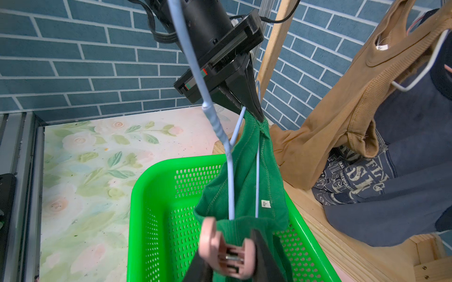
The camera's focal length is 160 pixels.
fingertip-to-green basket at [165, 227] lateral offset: left by 122mm
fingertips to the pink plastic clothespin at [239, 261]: 21mm
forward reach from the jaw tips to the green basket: 144mm
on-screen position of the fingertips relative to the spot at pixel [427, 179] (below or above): below
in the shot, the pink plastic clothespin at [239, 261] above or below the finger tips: below
